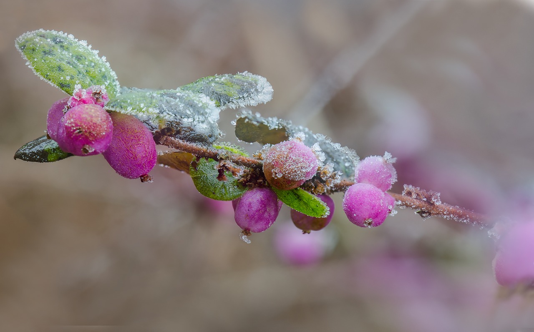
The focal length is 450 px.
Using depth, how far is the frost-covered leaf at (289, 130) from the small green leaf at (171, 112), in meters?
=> about 0.018 meters
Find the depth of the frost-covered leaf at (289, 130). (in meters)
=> about 0.057 meters
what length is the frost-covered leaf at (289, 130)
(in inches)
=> about 0.6 inches
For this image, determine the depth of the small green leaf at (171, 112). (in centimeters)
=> about 4.3 centimeters
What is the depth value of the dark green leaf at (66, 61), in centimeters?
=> about 4.9 centimeters
